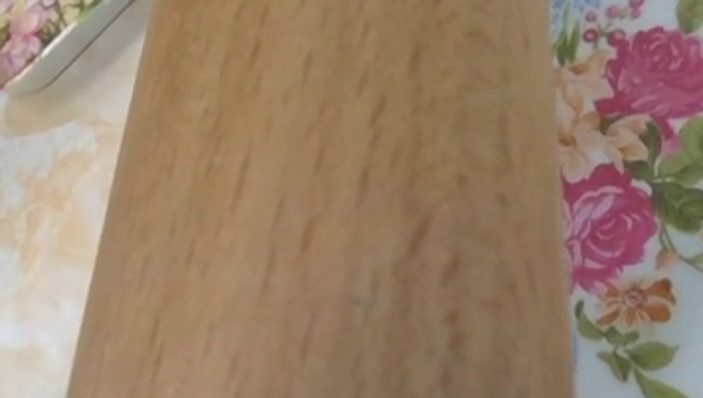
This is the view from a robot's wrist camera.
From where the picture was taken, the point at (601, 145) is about 21.1 cm away.
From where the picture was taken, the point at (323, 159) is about 6.8 cm away.
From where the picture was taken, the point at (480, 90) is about 7.7 cm away.
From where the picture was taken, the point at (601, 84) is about 21.6 cm away.
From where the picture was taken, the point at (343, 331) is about 6.1 cm away.
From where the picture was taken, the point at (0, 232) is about 29.4 cm away.
